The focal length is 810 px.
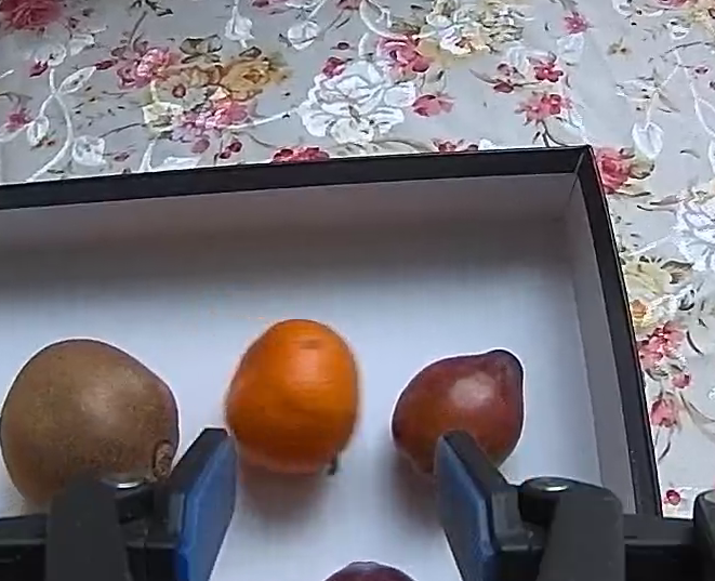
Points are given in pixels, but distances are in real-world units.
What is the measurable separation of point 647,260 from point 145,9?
24.1 centimetres

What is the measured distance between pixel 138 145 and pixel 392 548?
0.178 meters

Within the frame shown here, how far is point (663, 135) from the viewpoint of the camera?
29.0 cm

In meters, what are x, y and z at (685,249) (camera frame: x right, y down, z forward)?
(0.115, -0.014, 0.268)

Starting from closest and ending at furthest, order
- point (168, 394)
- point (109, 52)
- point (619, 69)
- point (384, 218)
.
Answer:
point (168, 394), point (384, 218), point (619, 69), point (109, 52)

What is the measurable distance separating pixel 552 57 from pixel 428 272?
0.375 feet

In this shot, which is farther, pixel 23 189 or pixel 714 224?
pixel 714 224

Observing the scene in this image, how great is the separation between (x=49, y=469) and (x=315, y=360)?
79 millimetres

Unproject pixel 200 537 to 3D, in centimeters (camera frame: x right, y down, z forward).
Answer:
(-2.0, 3.2, 10.0)

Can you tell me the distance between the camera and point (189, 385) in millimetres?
251

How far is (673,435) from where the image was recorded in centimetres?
23.8

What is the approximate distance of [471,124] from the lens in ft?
0.975

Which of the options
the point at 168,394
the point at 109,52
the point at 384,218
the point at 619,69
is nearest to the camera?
the point at 168,394

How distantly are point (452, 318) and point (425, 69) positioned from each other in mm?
111

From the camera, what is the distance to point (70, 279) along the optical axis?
26.8 centimetres

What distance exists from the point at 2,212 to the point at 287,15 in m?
0.153

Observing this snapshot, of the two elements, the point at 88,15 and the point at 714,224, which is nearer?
the point at 714,224

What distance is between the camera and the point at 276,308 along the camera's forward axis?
261 mm

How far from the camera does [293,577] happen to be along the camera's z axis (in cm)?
22.4

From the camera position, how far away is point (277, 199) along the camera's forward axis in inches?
9.82

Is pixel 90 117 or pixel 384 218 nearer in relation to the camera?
pixel 384 218

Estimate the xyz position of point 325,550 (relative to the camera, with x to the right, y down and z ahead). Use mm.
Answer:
(-9, 76, 227)

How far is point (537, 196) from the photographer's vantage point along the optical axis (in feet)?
0.814
